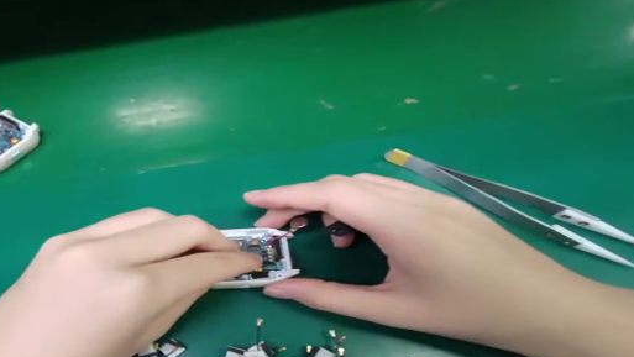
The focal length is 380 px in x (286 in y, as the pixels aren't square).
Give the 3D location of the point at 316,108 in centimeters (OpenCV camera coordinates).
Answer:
(-0.3, -5.3, 26.7)

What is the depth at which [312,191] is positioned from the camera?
159 mm

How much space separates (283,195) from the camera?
6.45 inches

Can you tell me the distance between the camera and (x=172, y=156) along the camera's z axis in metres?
0.224

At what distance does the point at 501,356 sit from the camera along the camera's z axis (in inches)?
6.68

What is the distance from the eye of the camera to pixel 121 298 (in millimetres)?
94

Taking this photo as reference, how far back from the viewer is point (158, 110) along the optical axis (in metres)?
0.247

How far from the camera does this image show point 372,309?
0.153 metres

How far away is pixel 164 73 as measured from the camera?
27.2 centimetres

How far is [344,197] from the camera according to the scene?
0.153 m
